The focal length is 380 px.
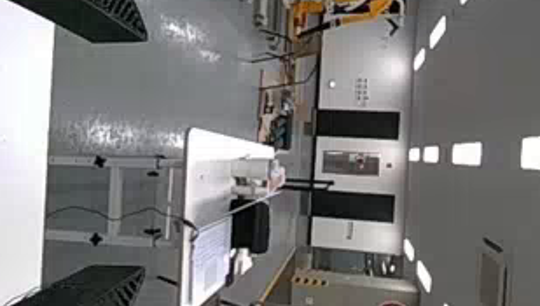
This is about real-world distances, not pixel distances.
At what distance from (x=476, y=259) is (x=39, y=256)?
4906 millimetres

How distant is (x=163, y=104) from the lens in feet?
8.101

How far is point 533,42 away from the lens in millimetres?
3295

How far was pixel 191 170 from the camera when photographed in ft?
3.951

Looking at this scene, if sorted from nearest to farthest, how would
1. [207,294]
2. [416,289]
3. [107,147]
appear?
[207,294]
[107,147]
[416,289]

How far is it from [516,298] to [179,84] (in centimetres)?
343.3

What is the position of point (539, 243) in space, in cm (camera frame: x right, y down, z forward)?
(219.6, 74.3, 296.0)

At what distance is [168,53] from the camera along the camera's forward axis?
247.7cm

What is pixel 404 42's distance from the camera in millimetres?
9824

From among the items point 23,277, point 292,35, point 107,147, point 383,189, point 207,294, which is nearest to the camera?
point 23,277

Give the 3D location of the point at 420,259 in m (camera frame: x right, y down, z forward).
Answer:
(3.090, 2.194, 7.608)

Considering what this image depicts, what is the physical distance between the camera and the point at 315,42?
14.869ft

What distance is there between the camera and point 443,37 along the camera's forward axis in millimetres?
6852

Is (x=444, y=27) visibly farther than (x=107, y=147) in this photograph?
Yes

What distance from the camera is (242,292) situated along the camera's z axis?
4.824 metres

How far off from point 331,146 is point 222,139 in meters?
9.119

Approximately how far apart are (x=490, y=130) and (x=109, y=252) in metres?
4.135

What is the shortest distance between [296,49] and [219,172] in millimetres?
3301

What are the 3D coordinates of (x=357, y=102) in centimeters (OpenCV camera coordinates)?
(237.9, -137.9, 1018.4)

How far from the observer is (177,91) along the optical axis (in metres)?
2.635

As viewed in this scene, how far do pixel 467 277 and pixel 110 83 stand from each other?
4.684m

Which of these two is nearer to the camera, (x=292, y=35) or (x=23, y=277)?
(x=23, y=277)

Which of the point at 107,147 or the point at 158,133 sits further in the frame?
the point at 158,133
